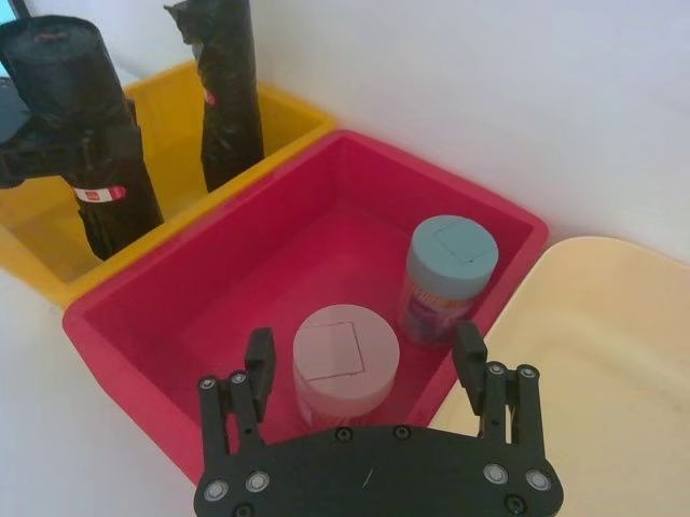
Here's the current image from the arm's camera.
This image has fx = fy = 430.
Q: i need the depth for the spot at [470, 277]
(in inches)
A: Roughly 8.8 in.
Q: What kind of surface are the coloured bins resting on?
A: A plain white surface
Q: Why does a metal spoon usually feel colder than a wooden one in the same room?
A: Metal conducts heat away from your hand faster than wood does.
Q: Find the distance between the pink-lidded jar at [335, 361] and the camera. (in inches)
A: Roughly 7.4 in.
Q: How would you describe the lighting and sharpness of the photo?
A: The scene is brightly lit, but the image is slightly soft and hazy.
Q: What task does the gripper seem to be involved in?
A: Sorting or picking up items in bins
